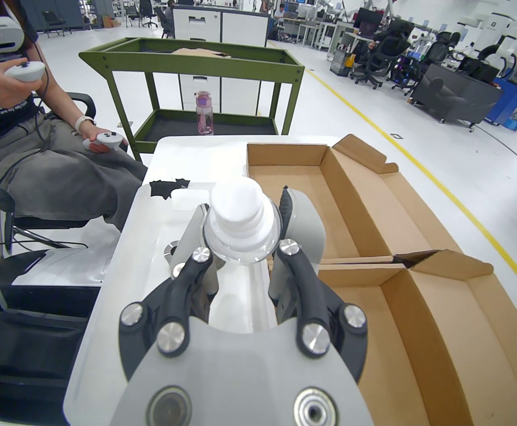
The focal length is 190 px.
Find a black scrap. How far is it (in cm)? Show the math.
Position in the image: (163, 186)
Opposite edges: (150, 190), (186, 188)
Size in pixels = √((186 − 150)² + (190 − 188)²) = 36 px
Physical size ≈ 6.0 cm
Distance from the camera = focal length × physical size ÷ size in pixels = 190 × 6.0 ÷ 36 = 31.7 cm
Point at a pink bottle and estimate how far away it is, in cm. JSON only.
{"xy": [204, 113], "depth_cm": 84.4}
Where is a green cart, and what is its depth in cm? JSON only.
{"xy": [194, 60], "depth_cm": 59.8}
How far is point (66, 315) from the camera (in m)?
0.572
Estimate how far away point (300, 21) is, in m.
4.785
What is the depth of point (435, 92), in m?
2.579
